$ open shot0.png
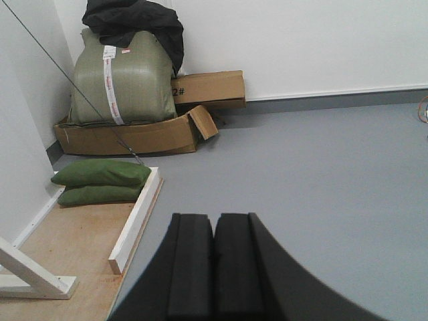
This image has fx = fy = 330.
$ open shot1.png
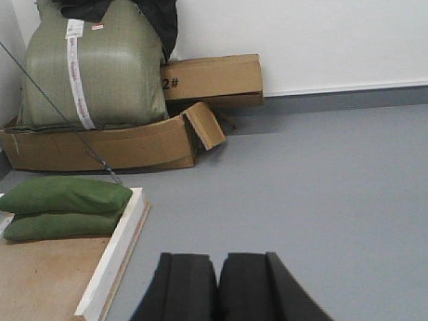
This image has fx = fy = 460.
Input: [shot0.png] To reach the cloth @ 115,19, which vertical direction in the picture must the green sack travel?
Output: Up.
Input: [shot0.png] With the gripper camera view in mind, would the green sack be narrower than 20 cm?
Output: Yes.
